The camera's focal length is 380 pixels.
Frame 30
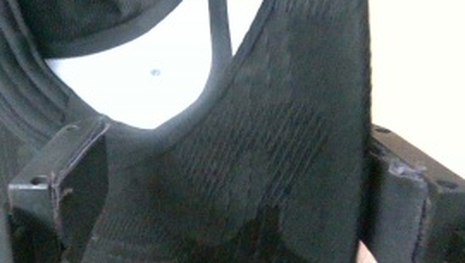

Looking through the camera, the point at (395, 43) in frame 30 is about 0.21 m away.
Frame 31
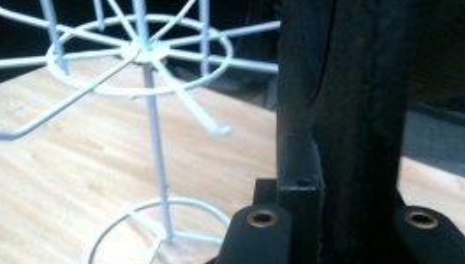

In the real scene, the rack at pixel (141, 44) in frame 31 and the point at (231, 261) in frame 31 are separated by 0.19 m, point to point.
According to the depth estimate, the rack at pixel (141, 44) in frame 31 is 0.23 m from the camera.
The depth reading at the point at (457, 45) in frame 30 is 0.20 m.
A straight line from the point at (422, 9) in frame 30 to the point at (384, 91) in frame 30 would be 0.06 m long.
